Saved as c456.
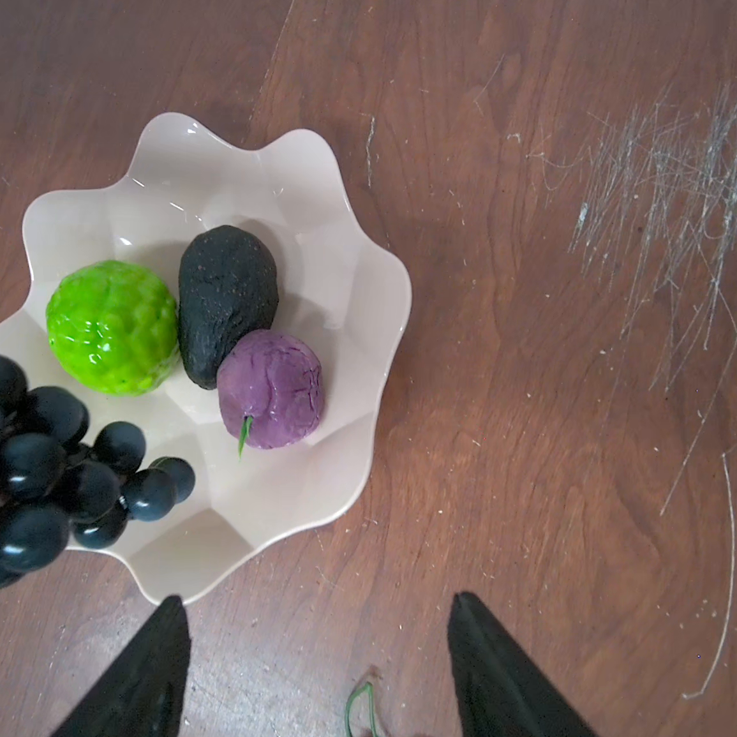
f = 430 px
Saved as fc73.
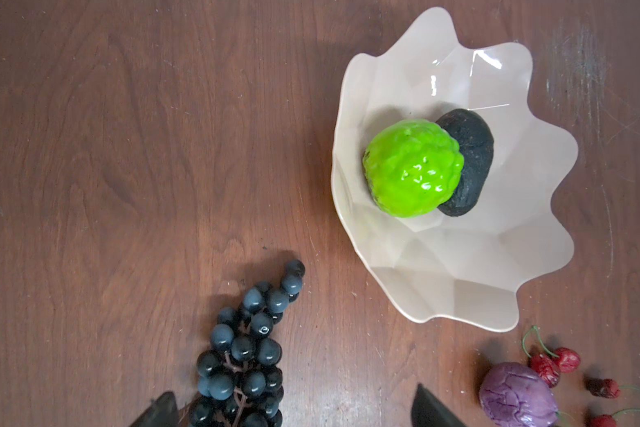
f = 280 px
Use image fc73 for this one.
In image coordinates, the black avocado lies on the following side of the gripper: right.
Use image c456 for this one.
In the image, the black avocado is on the left.
